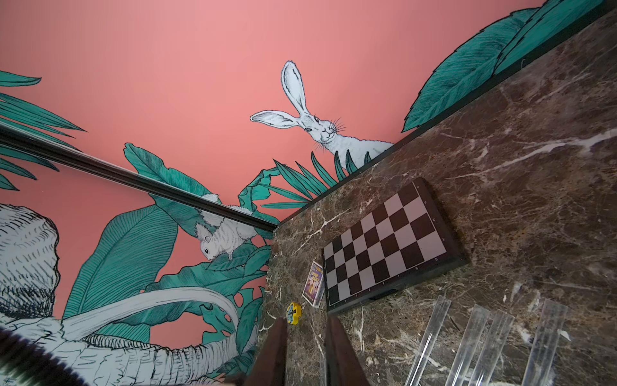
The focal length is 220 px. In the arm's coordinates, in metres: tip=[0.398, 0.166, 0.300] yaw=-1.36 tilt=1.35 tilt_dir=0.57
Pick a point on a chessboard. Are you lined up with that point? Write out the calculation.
Chessboard: pixel (397, 248)
Where the gripper would land, going straight down: (544, 363)
Error right in the image ≈ -0.103 m
Error up in the image ≈ 0.152 m
Image right, in the arm's axes = (cos(yaw), sin(yaw)) = (cos(-1.36), sin(-1.36)) = (0.209, -0.978)
Image up, in the arm's axes = (-sin(yaw), cos(yaw)) = (0.978, 0.209)
Move = error right · image right + error up · image up = -0.103 · (0.209, -0.978) + 0.152 · (0.978, 0.209) = (0.127, 0.133) m
Goal = tip + move = (0.398, 0.166) + (0.127, 0.133) = (0.525, 0.299) m
Distance to move = √(0.127² + 0.133²) = 0.184 m
Lined up (within 0.02 m)? 0.184 ≥ 0.02, so no
